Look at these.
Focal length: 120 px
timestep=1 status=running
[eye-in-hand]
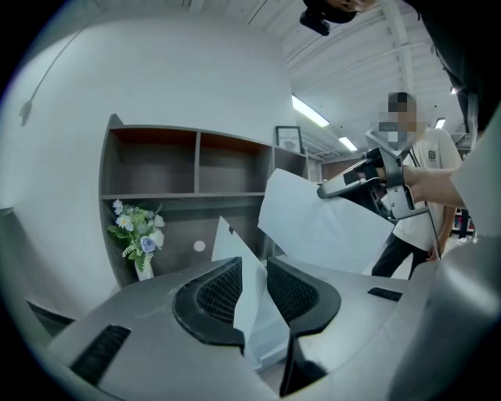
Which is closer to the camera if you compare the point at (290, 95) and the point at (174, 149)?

point at (174, 149)

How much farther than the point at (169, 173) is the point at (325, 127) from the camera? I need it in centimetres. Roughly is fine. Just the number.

220

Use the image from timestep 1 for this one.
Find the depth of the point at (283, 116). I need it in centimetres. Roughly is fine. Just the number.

70

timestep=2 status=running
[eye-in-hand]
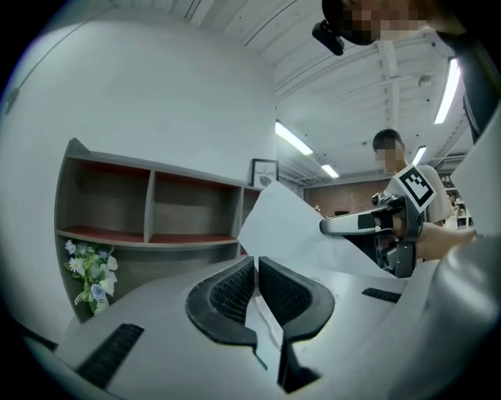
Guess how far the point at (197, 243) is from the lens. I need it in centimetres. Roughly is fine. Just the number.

34

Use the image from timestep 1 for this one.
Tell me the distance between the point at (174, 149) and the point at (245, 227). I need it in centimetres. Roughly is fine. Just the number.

47

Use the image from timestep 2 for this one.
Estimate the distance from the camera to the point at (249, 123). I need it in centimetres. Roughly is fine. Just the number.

67

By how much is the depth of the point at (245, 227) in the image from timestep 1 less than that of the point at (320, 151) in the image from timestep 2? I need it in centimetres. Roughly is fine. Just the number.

230

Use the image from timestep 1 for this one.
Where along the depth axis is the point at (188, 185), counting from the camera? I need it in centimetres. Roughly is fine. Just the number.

44

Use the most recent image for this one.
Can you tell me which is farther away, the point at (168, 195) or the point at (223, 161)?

point at (223, 161)

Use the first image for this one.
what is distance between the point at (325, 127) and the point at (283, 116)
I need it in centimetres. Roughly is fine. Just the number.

289

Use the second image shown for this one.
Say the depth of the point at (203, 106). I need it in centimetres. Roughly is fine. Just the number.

49

